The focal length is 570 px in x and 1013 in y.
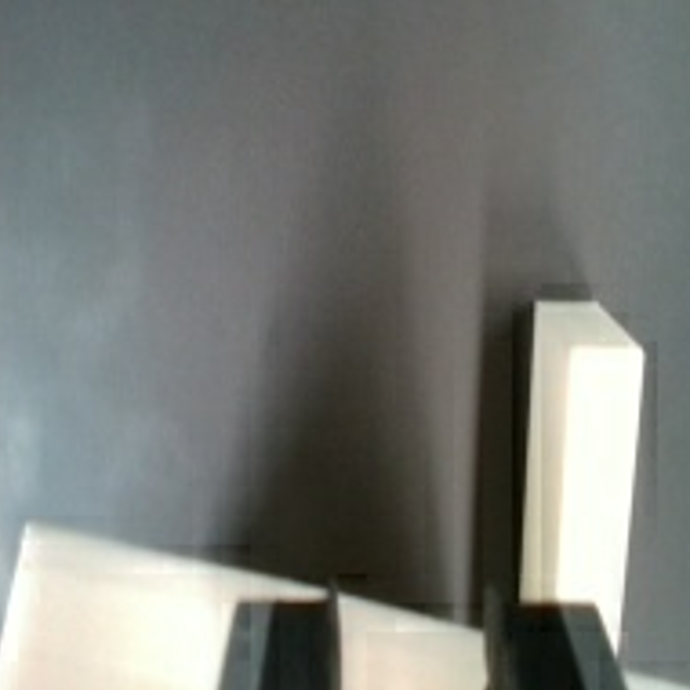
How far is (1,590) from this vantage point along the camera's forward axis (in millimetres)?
197

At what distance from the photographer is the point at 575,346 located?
15.8cm

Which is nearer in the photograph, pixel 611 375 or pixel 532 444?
pixel 611 375

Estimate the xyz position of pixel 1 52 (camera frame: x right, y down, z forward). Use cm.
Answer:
(-9.9, -4.7, 17.0)

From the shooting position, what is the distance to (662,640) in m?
0.205

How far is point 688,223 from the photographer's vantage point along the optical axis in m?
0.181

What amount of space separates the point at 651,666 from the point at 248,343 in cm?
16.0

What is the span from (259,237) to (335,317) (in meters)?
0.028

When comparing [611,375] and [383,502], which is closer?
[611,375]

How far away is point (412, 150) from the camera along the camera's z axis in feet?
0.577

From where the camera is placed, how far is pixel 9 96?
17.2 centimetres

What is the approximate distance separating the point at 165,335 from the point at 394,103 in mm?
82

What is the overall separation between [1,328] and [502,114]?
15.9 centimetres

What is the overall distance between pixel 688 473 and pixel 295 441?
0.445 ft

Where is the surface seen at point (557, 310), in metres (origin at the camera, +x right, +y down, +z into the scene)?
(0.067, -0.006, 0.179)

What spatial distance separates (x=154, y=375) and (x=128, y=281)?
0.060ft

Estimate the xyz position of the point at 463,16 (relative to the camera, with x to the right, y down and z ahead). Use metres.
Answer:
(0.035, -0.055, 0.170)

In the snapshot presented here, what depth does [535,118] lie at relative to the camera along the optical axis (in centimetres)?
17.5

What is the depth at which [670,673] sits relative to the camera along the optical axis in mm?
208

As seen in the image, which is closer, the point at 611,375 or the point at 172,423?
the point at 611,375

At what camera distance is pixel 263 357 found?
0.186 metres
